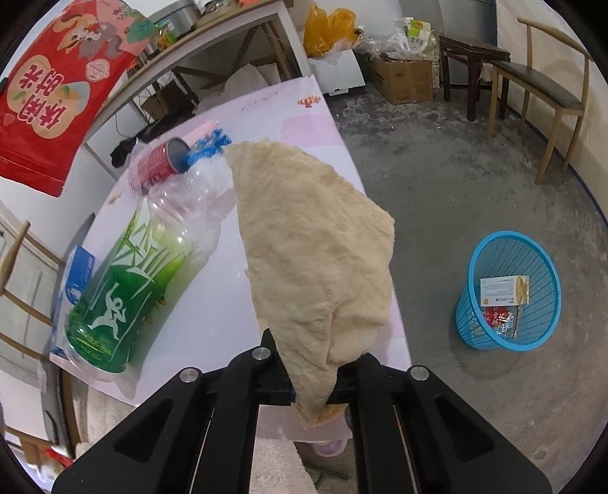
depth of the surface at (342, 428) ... 97 millimetres
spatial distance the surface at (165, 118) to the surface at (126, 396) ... 1242 millimetres
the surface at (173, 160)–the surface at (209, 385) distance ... 292 millimetres
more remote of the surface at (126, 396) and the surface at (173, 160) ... the surface at (173, 160)
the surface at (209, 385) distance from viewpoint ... 65 millimetres
